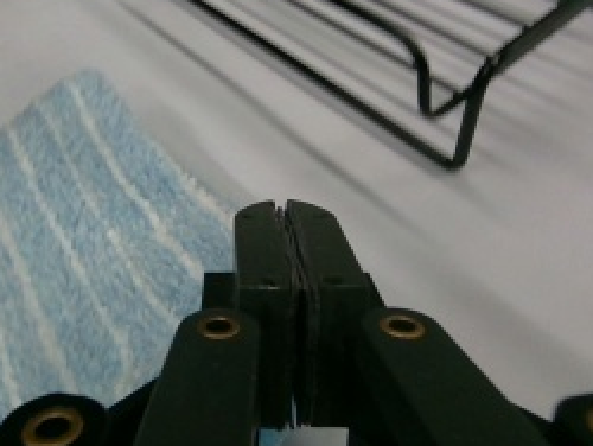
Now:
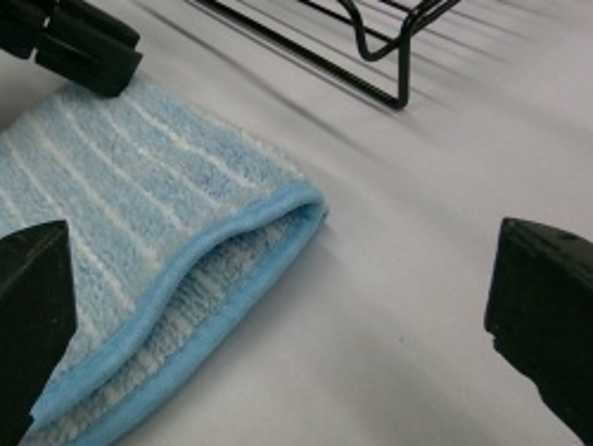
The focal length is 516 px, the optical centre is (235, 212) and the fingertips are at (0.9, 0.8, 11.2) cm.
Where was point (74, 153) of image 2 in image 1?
[24, 228]
